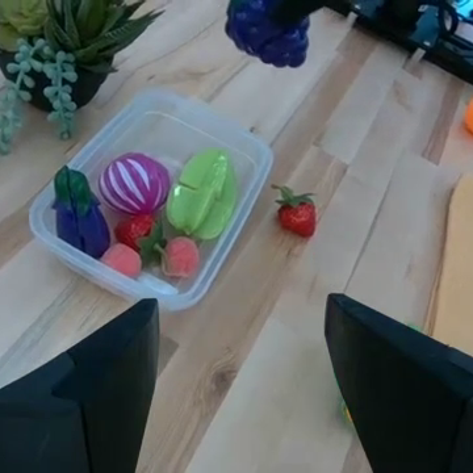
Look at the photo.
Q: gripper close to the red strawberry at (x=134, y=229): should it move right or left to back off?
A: Right.
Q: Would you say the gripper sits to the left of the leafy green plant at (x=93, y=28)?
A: No.
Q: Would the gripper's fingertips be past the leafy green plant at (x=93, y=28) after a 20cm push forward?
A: No.
